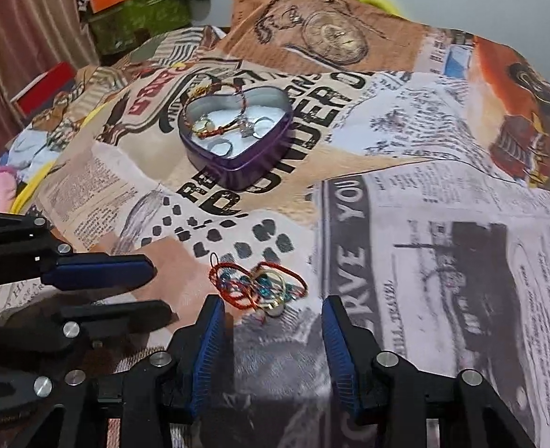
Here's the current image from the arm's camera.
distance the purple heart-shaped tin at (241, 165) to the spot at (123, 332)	14.3 cm.
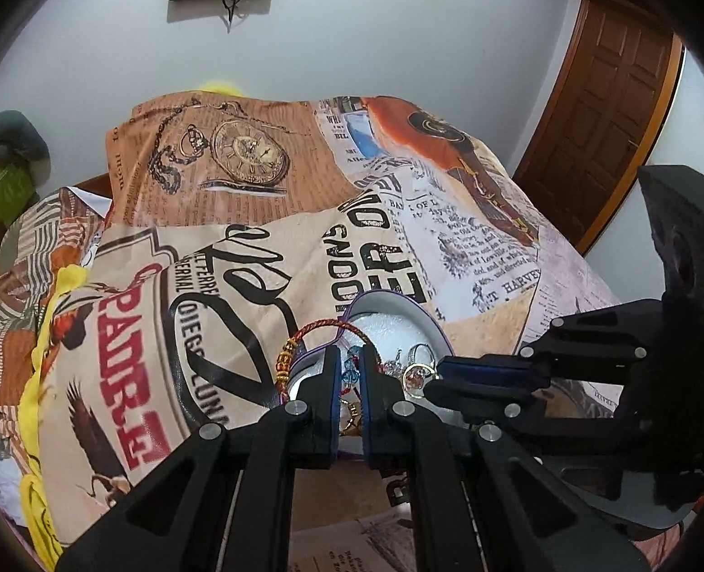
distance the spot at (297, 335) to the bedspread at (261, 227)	18.6 cm.
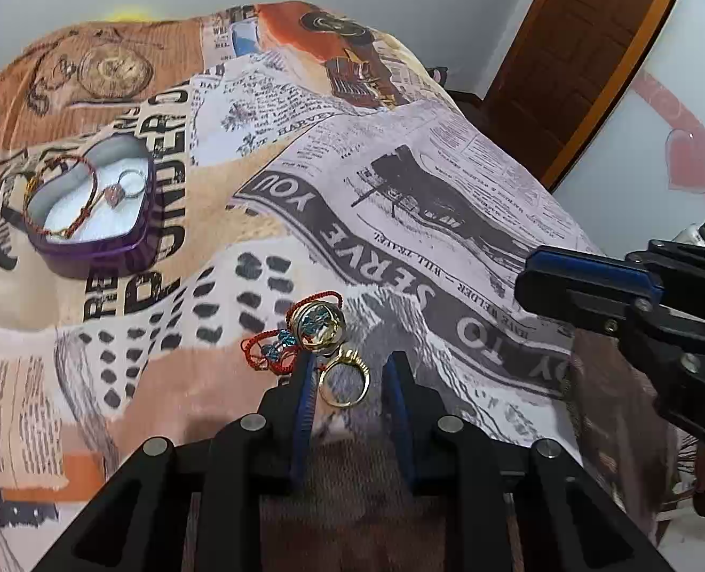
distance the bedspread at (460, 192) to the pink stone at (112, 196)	24.7 cm.
